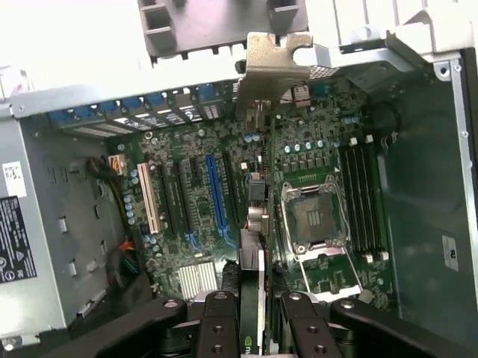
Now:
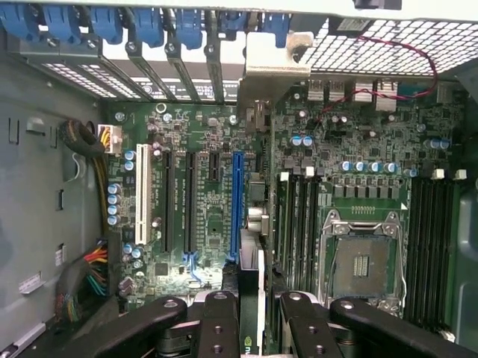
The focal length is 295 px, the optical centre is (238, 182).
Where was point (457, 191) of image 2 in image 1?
[373, 150]
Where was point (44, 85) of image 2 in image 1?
[72, 140]
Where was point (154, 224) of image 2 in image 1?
[161, 218]
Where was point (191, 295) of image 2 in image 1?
[198, 263]
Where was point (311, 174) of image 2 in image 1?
[262, 160]
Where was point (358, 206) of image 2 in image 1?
[303, 175]
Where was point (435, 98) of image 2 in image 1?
[338, 89]
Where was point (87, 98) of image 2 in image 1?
[97, 140]
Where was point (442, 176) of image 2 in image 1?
[356, 142]
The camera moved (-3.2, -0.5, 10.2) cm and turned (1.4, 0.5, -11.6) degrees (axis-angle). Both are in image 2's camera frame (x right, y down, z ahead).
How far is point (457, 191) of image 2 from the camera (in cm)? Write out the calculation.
In image 1: (373, 150)
Lens distortion: small
Without the rotation = (373, 150) rotated by (-1.4, -0.5, 11.6) degrees = (373, 185)
Parallax in x = 373 - 457 = -84 px
Pixels from centre = 373 - 238 = 135 px
Depth = (focal length * move right - pixels from centre * move ahead) / parallax = (295 * (-3.2) - 135 * 10.2) / (-84) = (-944 - 1377) / (-84) = -2321 / (-84) = 27.6 cm
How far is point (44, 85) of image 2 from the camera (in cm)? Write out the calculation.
In image 1: (72, 140)
Lens distortion: small
Without the rotation = (72, 140) rotated by (-1.4, -0.5, 11.6) degrees = (81, 114)
Parallax in x = 81 - 44 = 37 px
Pixels from centre = 81 - 238 = -157 px
Depth = (focal length * move right - pixels from centre * move ahead) / parallax = (295 * (-3.2) - (-157) * 10.2) / 37 = (-944 - (-1601.4)) / 37 = 657.4 / 37 = 17.8 cm
